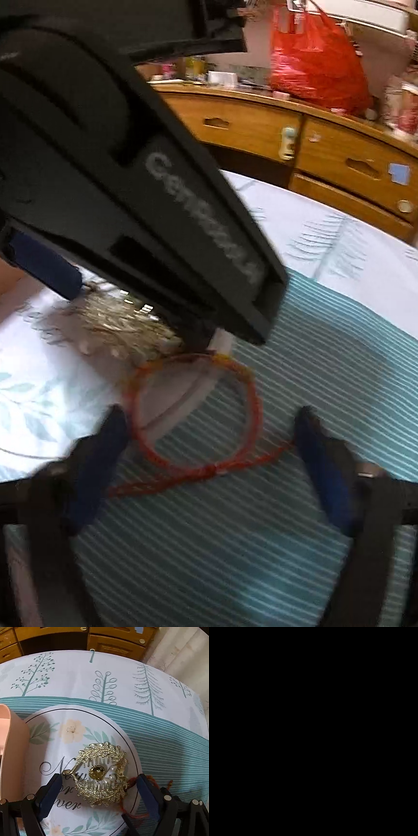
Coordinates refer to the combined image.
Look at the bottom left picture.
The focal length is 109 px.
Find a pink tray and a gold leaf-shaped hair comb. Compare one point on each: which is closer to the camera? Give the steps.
Pink tray: pixel (16, 732), depth ≈ 8.9 cm
Gold leaf-shaped hair comb: pixel (101, 795), depth ≈ 11.2 cm
Depths: 8.9 < 11.2
Closer to the camera: pink tray
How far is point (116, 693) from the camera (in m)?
0.148
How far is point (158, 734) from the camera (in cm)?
14.6
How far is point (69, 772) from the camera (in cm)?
12.2
